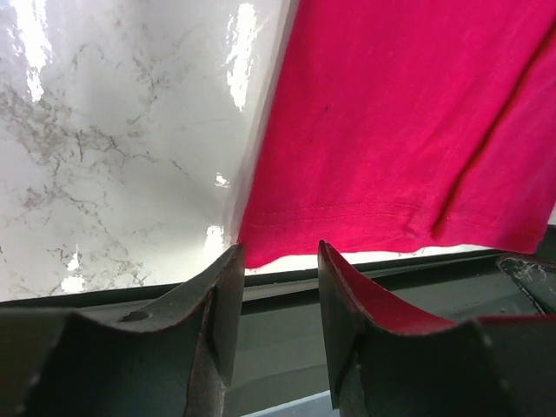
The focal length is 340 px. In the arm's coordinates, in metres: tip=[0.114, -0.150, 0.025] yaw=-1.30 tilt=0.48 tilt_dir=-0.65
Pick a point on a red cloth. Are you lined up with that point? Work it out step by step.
Red cloth: pixel (410, 139)
Spot straight below the gripper: (267, 232)
Error right in the image ≈ 0.075 m
Error up in the image ≈ 0.035 m
Image right, in the arm's axes = (cos(yaw), sin(yaw)) = (cos(-1.30), sin(-1.30)) = (0.267, -0.964)
Image up, in the arm's axes = (-sin(yaw), cos(yaw)) = (0.964, 0.267)
Move = error right · image right + error up · image up = 0.075 · (0.267, -0.964) + 0.035 · (0.964, 0.267) = (0.054, -0.063) m
Target = tip + move = (0.114, -0.150) + (0.054, -0.063) = (0.168, -0.213) m
Distance to move = √(0.054² + (-0.063)²) = 0.083 m
Lined up (within 0.02 m)? 0.083 ≥ 0.02, so no
